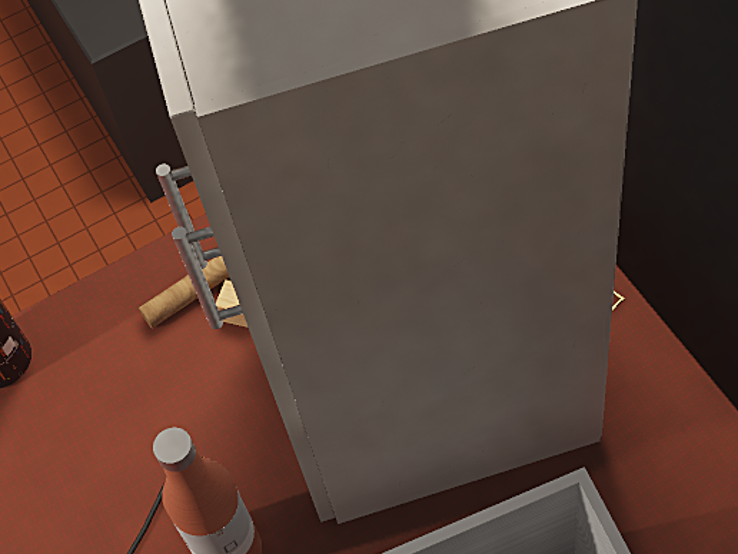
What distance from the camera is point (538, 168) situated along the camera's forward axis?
0.887 metres

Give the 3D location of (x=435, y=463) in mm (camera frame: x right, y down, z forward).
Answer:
(59, 164, 1219)

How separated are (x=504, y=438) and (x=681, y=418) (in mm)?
186

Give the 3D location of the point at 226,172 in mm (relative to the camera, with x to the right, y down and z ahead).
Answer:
(-83, -61, 801)

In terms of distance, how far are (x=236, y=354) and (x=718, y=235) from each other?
486 millimetres

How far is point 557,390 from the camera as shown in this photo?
1167mm

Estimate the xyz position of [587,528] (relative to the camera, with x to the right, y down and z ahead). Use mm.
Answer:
(178, 205, 1125)

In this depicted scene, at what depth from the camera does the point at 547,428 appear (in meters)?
1.226

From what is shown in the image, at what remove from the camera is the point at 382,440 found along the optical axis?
3.777 feet

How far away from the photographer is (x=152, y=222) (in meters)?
2.391

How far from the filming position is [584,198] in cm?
93.2

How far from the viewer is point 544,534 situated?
1150mm

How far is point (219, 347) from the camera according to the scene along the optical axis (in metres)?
1.380

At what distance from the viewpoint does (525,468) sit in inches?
50.28
